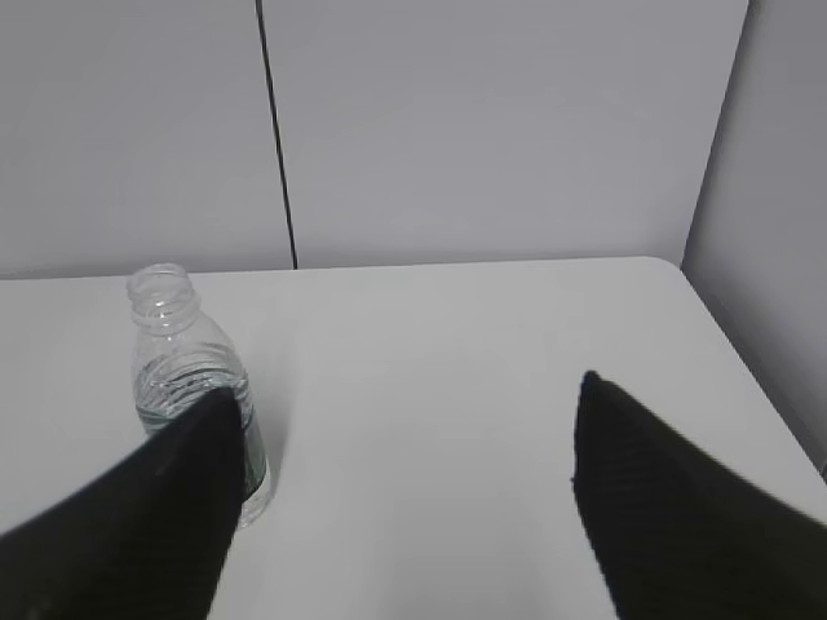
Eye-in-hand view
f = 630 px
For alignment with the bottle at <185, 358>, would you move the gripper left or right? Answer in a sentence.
The lateral correction needed for the bottle at <185, 358> is to the left.
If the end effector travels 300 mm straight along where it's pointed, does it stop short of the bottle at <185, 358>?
No.
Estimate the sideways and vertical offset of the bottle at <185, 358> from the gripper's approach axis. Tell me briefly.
You'd move 115 mm to the left and 100 mm down.
